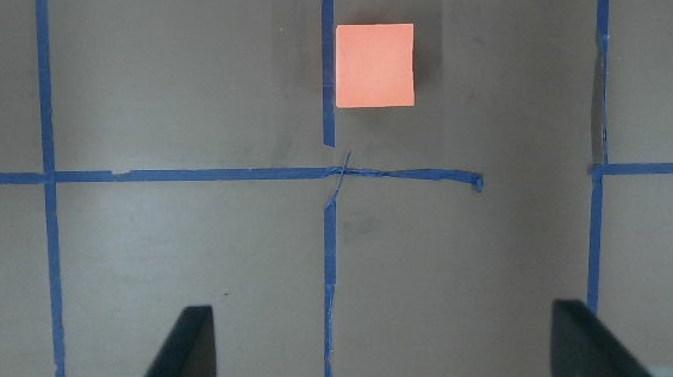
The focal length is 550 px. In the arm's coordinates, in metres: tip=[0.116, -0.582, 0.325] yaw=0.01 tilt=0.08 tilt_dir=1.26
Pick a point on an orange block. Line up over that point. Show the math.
Orange block: pixel (374, 52)
Where the gripper would land: (346, 172)
Gap right in the picture ≈ 0.022 m
Gap up in the picture ≈ 0.100 m
Picture right, in the arm's axes = (cos(yaw), sin(yaw)) = (cos(0.01), sin(0.01)) = (1.000, 0.010)
Picture up, in the arm's axes = (-sin(yaw), cos(yaw)) = (-0.010, 1.000)
Move = gap right * picture right + gap up * picture up = 0.022 * (1.000, 0.010) + 0.100 * (-0.010, 1.000) = (0.021, 0.100) m
Target = tip + move = (0.116, -0.582) + (0.021, 0.100) = (0.137, -0.482) m
Length of the move = sqrt(0.021^2 + 0.100^2) = 0.102 m
Lined up before moving (within 0.02 m)? 0.102 >= 0.02, so no
